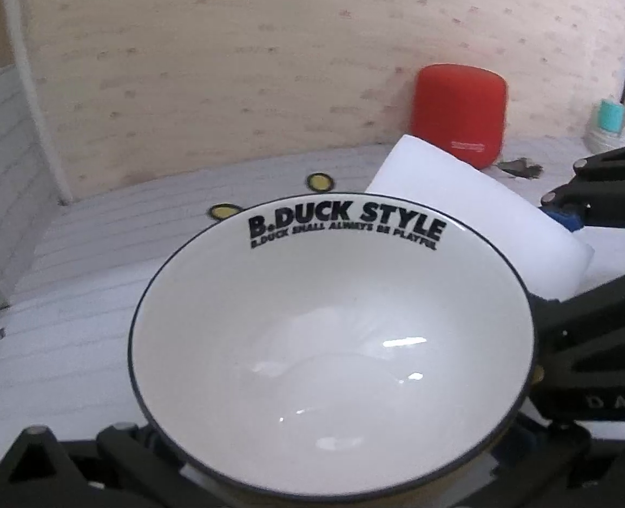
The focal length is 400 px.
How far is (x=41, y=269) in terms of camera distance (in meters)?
0.253

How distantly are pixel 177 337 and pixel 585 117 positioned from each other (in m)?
0.466

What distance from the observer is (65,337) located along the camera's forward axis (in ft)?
0.647

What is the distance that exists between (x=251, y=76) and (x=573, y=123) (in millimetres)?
343

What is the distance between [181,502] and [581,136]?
0.497 m

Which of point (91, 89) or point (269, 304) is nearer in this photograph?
point (269, 304)

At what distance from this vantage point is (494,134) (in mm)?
293

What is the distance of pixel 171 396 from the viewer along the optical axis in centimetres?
9.9

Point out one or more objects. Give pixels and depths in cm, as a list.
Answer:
- yellow bowl [334, 355]: 14.5 cm

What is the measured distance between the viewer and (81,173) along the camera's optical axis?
32.3 cm

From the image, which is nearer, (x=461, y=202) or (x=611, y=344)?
(x=611, y=344)

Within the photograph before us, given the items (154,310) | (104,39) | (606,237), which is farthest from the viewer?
(104,39)

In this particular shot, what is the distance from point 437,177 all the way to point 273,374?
0.330 ft

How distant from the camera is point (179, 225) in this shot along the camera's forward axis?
274 millimetres

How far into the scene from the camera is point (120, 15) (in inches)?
9.80

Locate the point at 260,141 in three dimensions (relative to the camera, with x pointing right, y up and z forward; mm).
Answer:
(-46, 100, 346)

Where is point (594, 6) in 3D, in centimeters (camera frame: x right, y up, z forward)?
(27.5, 26.9, 27.9)

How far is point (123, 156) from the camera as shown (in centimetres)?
32.4
